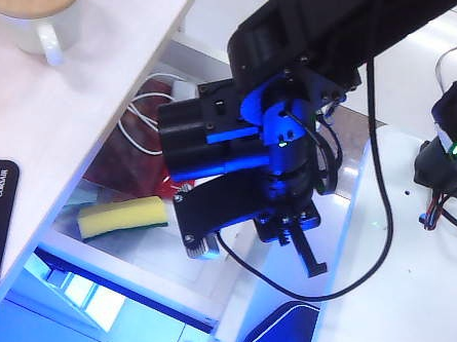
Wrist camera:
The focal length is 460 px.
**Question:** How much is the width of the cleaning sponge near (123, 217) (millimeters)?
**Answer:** about 36 mm

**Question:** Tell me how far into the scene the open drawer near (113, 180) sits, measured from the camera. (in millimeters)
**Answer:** about 627 mm

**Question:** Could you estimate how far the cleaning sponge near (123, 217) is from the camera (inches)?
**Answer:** about 22.2 in

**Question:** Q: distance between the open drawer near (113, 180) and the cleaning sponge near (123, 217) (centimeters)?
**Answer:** about 8.3 cm

